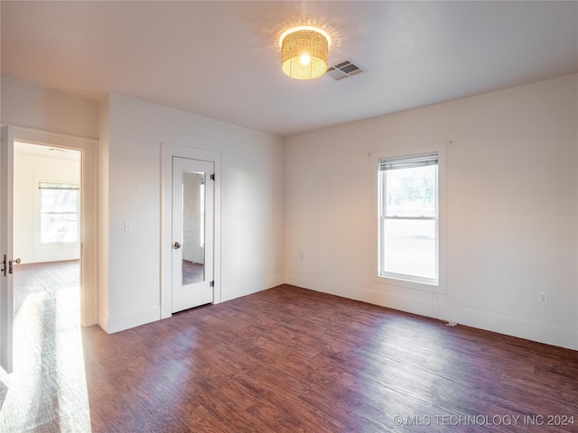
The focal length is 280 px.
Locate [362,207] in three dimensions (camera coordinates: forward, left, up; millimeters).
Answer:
(4363, -1130, 132)

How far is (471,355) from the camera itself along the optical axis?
2.76 m

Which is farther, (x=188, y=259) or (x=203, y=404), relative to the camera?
(x=188, y=259)

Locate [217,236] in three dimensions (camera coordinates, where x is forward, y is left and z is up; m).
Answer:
(4.33, 1.09, -0.31)

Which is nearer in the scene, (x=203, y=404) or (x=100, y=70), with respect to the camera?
(x=203, y=404)

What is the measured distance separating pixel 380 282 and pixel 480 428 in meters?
2.37

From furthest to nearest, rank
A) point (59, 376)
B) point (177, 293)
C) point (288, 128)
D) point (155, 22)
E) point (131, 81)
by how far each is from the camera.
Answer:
point (288, 128), point (177, 293), point (131, 81), point (59, 376), point (155, 22)

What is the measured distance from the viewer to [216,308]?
4.13 metres

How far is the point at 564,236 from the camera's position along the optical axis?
2.90 m

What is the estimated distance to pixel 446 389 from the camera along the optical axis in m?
2.25

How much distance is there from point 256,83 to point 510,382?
3609mm

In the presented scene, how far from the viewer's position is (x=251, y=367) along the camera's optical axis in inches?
101

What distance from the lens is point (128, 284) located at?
3406 millimetres

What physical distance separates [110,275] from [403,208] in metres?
3.85

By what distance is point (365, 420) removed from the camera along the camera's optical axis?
192 centimetres

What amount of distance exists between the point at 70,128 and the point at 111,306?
2.13 m

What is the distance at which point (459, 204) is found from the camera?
3527 mm

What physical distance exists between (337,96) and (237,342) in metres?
3.04

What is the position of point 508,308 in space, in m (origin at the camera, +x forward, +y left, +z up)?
(3.21, -2.48, -1.05)

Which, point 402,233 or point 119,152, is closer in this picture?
point 119,152

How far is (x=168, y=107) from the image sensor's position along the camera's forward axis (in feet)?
12.3

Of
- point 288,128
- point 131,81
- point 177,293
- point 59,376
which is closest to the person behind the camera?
point 59,376

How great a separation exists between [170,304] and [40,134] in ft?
8.02
